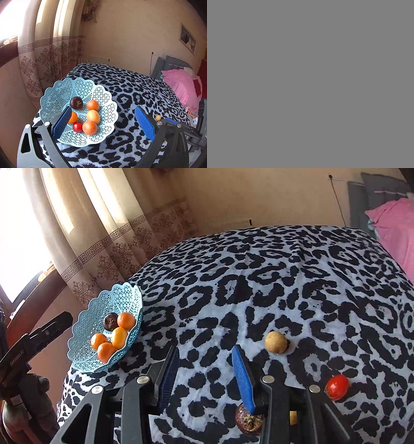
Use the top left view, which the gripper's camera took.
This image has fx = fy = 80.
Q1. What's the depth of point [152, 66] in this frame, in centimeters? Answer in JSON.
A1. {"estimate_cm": 161}

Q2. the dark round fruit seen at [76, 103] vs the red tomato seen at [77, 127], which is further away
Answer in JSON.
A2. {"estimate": "dark round fruit"}

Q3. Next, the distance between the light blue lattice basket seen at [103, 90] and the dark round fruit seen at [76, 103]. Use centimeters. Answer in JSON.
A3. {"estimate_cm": 10}

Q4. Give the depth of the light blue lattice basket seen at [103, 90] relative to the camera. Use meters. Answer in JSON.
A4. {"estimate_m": 0.27}

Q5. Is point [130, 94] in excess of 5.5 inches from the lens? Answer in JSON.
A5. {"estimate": true}

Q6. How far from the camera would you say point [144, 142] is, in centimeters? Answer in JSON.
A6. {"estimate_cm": 18}

